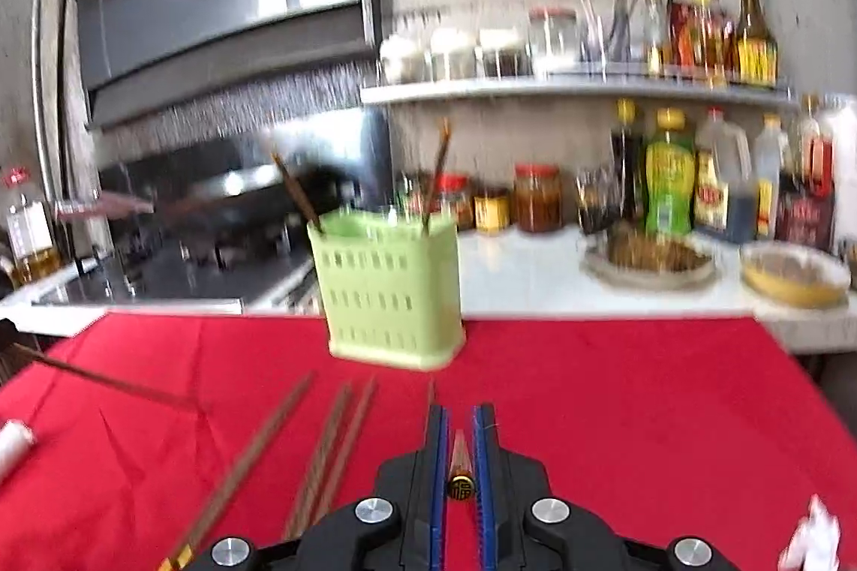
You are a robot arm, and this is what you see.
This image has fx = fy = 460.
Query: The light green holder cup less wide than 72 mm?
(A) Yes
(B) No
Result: (B) No
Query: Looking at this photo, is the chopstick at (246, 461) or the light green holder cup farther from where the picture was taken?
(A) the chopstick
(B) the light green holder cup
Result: (B) the light green holder cup
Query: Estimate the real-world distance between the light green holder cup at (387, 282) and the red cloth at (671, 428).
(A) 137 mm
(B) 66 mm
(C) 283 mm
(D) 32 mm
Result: (C) 283 mm
